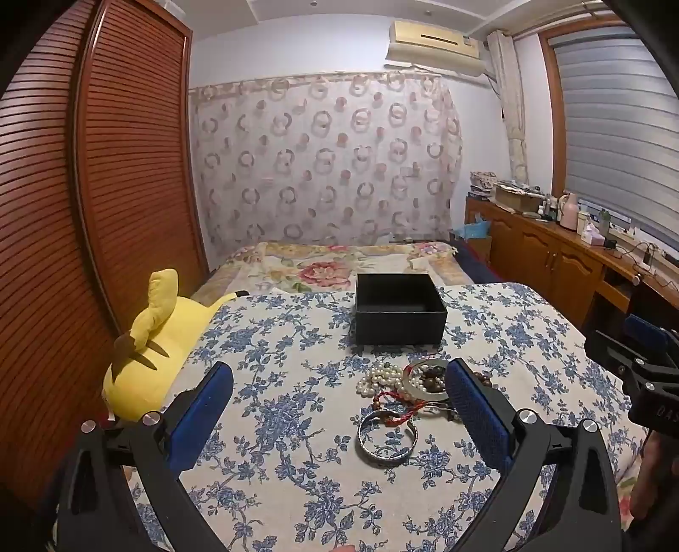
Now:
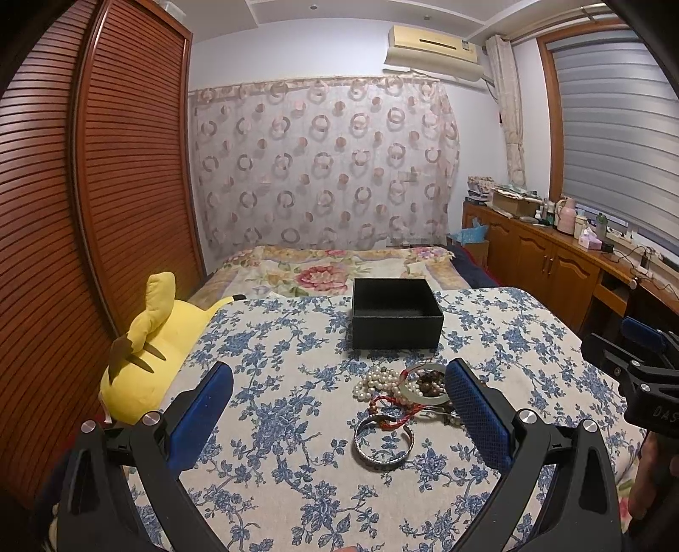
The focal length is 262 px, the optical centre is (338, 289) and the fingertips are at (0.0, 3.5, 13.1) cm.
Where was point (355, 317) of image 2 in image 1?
[359, 312]
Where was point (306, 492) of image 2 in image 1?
[309, 488]
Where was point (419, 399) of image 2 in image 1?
[422, 395]
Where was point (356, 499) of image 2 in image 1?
[360, 495]
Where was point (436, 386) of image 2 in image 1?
[439, 381]
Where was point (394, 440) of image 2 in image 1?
[397, 436]
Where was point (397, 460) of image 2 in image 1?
[400, 457]
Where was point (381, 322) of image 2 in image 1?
[385, 317]
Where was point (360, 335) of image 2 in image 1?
[363, 330]
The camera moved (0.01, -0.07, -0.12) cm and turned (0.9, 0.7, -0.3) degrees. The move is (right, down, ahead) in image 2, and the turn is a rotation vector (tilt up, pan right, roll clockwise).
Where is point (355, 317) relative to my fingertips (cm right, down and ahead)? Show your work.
In image 1: (359, 312)
Lens distortion: small
With the camera's turn undone = (359, 312) rotated by (-0.9, -0.7, 0.3) degrees = (356, 316)
Shift in x = 356 − 355 = 1 px, too small to triangulate
Depth ≈ 35.0 cm
Right of the camera = (x − centre x) × depth ÷ focal length = (355 − 338) × 35.0 ÷ 262 = 2.3 cm
Down from the camera = (y − centre y) × depth ÷ focal length = (317 − 289) × 35.0 ÷ 262 = 3.7 cm
Offset = (right, down, depth) − fingertips = (2.3, 3.7, 35.0) − (0.0, 3.5, 13.1) = (2.3, 0.2, 21.9) cm
Between the fingers? no
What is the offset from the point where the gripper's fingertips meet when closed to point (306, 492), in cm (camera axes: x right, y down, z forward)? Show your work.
In image 1: (309, 488)
Lens distortion: too large to triangulate
Depth ≈ 18.4 cm
Right of the camera ≈ -2.9 cm
Down from the camera ≈ 18.5 cm
Offset = (right, down, depth) − fingertips = (-2.9, 18.5, 18.4) − (0.0, 3.5, 13.1) = (-2.9, 15.0, 5.3) cm
Between the fingers? no
